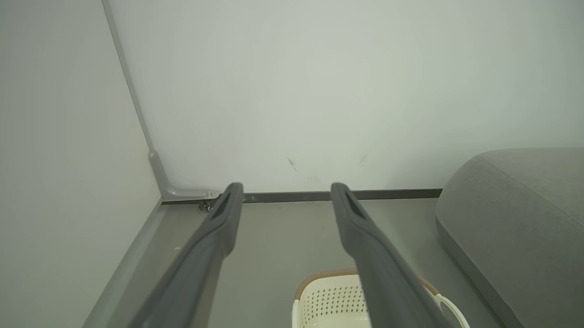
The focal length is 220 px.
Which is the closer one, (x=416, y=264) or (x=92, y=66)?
(x=92, y=66)

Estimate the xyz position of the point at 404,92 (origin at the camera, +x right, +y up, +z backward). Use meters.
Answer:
(0.389, 0.281, -0.764)

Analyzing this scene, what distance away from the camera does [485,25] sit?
651 mm

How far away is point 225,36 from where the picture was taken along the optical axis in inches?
26.03

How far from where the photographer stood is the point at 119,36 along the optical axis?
2.127 feet

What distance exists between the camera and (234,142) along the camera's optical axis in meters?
0.85

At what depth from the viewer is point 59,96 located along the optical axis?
18.18 inches

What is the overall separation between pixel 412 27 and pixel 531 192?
0.55 m

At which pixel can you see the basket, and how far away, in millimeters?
(333, 300), 551 millimeters

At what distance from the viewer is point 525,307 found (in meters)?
0.43

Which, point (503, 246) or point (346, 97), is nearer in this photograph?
point (503, 246)

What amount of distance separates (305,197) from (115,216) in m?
0.67

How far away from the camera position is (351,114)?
801 millimetres

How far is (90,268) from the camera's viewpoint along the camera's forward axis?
52.0cm

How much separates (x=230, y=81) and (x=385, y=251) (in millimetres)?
775

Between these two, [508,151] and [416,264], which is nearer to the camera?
[508,151]

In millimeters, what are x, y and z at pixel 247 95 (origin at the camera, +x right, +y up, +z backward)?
(-156, 264, -756)

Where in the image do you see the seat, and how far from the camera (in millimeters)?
(515, 214), 476 millimeters

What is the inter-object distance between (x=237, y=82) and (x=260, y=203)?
0.50 metres
